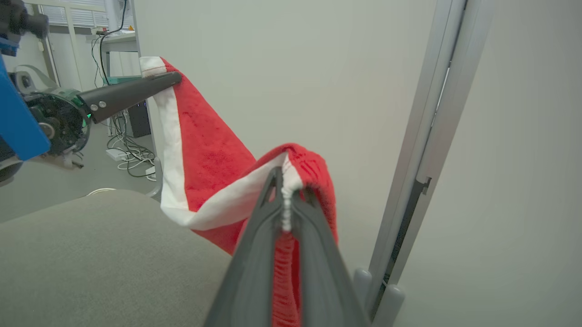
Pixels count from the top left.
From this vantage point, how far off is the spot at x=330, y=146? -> 463 millimeters
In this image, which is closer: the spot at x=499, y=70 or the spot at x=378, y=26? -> the spot at x=499, y=70
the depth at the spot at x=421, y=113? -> 357 millimeters
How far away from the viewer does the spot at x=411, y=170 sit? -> 390 millimeters
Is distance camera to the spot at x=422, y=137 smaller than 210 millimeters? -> no
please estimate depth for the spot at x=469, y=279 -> 384 millimeters
